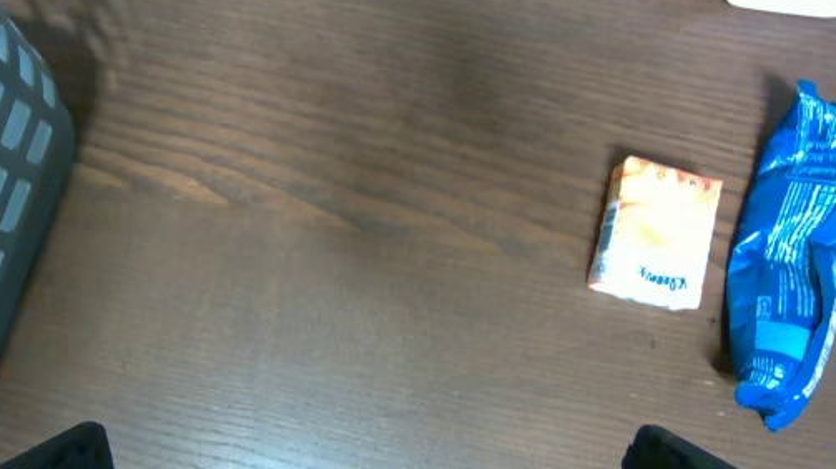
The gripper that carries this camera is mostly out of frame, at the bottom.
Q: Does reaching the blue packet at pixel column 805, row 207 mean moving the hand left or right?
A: I'd say right.
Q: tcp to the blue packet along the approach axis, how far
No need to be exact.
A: The blue packet: 21 cm.
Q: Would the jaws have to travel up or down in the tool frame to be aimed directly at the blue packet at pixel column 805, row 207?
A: It's down.
